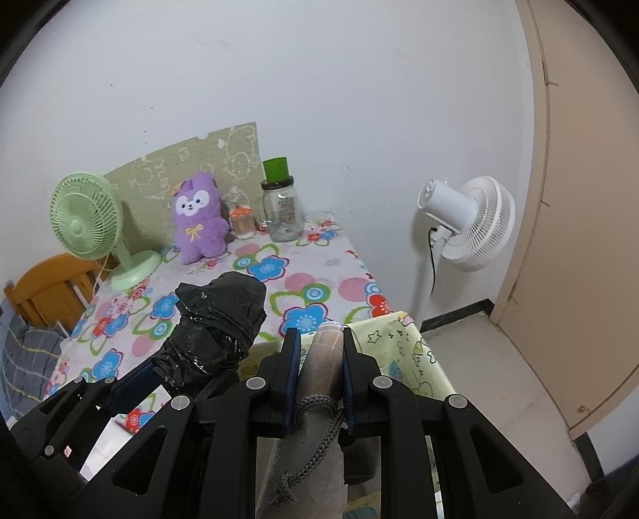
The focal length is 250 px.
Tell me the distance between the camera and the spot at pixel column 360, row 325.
8.2 inches.
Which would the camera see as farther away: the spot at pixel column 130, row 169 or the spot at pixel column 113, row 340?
The spot at pixel column 130, row 169.
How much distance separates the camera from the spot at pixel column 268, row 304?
15.4 inches.
